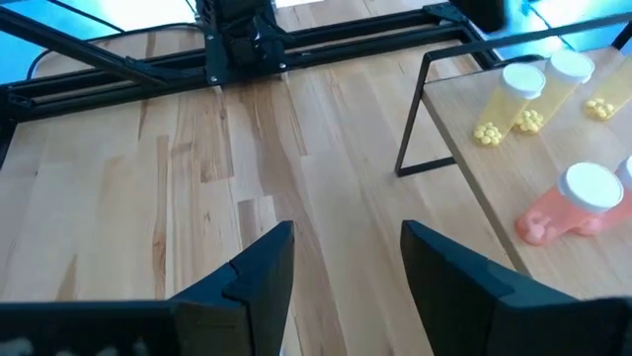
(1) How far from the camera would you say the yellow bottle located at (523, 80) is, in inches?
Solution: 8.0 in
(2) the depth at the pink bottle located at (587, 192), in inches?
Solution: 6.3 in
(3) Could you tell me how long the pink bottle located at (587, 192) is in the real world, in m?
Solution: 0.064 m
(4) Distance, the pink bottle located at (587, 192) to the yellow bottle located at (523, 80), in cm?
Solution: 8.3 cm
